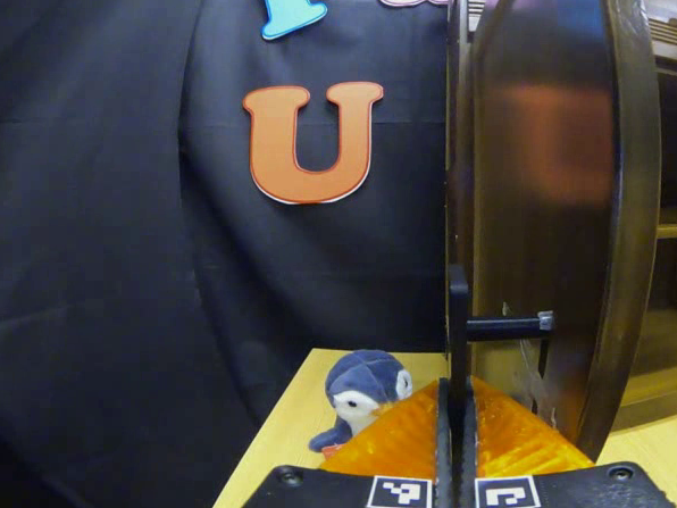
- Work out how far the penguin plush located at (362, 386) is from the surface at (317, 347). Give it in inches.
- about 21.0 inches
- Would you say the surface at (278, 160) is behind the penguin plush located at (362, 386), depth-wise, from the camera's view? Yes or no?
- yes
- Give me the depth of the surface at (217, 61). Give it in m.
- about 0.723 metres
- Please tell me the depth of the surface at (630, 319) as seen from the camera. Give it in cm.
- about 8.7 centimetres
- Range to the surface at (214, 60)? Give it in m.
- about 0.722 metres
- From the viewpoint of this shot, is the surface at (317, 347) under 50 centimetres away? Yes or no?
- no
